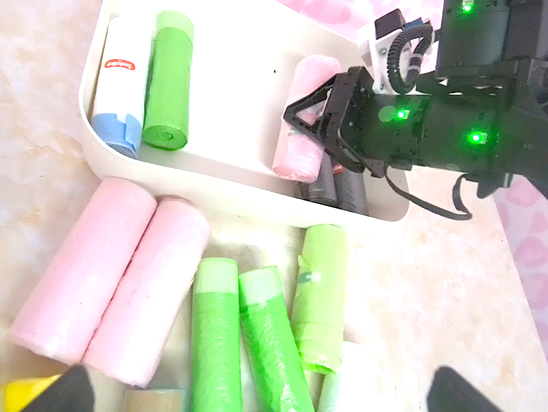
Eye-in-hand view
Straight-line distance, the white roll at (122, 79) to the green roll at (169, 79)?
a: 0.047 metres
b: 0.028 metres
a
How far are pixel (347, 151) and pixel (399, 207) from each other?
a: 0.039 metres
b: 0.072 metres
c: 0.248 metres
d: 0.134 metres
d
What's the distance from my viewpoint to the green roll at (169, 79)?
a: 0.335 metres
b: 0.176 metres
a
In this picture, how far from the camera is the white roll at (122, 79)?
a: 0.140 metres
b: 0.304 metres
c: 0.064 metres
b
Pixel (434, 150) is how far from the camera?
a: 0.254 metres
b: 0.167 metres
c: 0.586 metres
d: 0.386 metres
a
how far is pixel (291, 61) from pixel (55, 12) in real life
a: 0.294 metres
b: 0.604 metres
a
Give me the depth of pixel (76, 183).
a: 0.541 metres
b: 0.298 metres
b
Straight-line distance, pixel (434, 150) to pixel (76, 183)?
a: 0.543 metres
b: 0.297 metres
b
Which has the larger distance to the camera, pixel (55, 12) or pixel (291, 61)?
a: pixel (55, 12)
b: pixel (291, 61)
b
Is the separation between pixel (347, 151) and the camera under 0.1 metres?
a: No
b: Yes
a
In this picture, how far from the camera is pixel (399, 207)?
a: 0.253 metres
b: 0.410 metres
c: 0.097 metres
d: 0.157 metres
b
